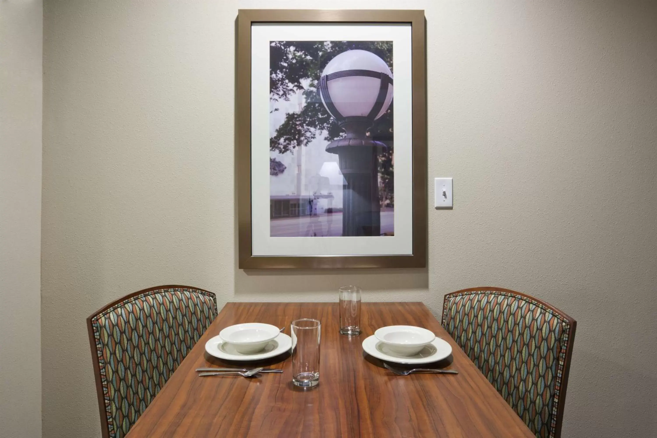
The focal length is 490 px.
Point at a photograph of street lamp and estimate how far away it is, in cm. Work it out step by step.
Pixel: (331, 139)
Opposite edges: (331, 41), (332, 236)
Span in the image = √((332 − 331)² + (236 − 41)²) = 195 px
Physical span ≈ 79.2 cm
Distance from the camera = focal length × physical span / span in the image = 490 × 79.2 / 195 = 199.0 cm
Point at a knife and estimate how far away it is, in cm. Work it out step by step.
Pixel: (236, 370)
Opposite edges: (196, 369), (282, 370)
Span in the image = √((282 − 196)² + (370 − 369)²) = 86 px
Physical span ≈ 22.7 cm
Distance from the camera = focal length × physical span / span in the image = 490 × 22.7 / 86 = 129.3 cm
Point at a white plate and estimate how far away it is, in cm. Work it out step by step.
Pixel: (234, 355)
Opposite edges: (205, 350), (291, 346)
Span in the image = √((291 − 205)² + (350 − 346)²) = 86 px
Physical span ≈ 24.4 cm
Distance from the camera = focal length × physical span / span in the image = 490 × 24.4 / 86 = 139.0 cm
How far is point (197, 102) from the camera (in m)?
1.996
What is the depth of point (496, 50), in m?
2.003
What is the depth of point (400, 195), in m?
1.986
